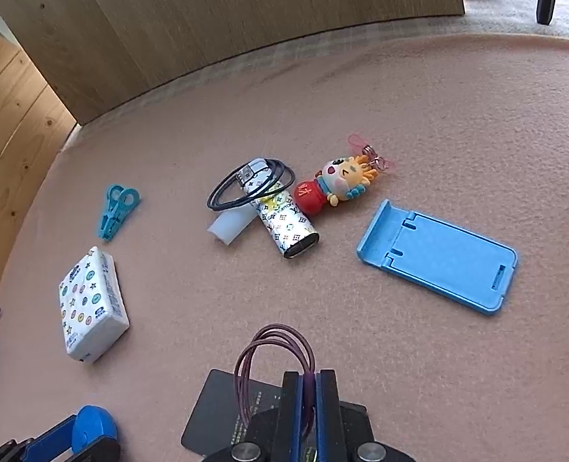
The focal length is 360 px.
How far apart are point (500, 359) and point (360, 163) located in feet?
0.44

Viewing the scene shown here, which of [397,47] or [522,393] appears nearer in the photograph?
[522,393]

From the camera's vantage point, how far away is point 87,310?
0.22 m

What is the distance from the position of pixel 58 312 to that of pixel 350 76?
333 millimetres

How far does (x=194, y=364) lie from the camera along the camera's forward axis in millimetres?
198

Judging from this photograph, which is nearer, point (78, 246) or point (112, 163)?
point (78, 246)

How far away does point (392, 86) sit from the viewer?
0.812 ft

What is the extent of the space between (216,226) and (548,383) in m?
0.21

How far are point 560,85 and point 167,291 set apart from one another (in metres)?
0.32

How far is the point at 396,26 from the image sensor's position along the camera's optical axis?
0.30 meters

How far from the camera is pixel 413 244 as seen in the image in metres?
0.17

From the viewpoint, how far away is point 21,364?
0.28 meters

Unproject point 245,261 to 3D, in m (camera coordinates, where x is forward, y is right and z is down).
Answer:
(0.219, -0.024, 0.018)

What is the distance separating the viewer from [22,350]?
0.29m

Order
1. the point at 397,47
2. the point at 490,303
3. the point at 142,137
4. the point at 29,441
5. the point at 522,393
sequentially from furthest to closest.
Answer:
the point at 142,137 > the point at 397,47 > the point at 29,441 > the point at 490,303 > the point at 522,393

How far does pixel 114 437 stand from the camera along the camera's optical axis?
17.6 cm

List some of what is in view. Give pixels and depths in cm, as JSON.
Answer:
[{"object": "flat light-blue plastic phone stand", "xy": [440, 255], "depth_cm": 16.6}]

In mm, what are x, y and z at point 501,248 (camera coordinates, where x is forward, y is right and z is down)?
(154, 107, 5)
